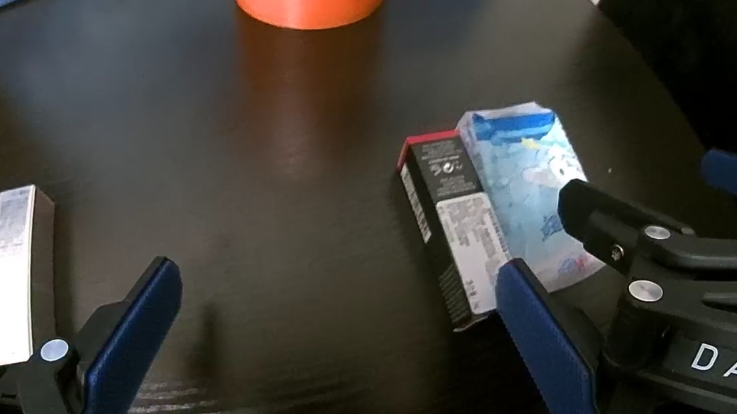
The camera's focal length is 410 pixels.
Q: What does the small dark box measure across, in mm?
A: Width-wise, the small dark box comes in at 27 mm.
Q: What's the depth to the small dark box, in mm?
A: The camera is separated from the small dark box by 130 mm.
